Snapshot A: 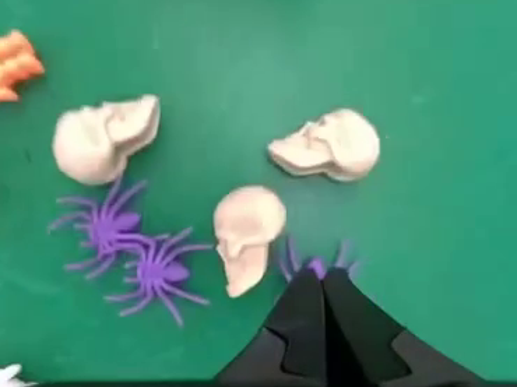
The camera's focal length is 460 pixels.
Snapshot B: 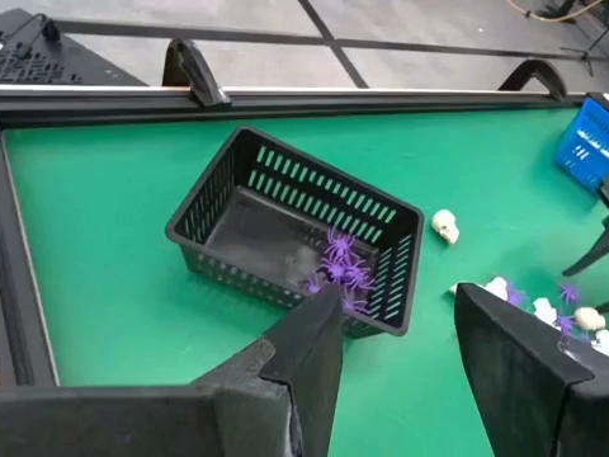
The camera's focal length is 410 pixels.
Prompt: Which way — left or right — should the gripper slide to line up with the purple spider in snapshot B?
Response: right

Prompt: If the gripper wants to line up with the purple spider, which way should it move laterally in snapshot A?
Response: left

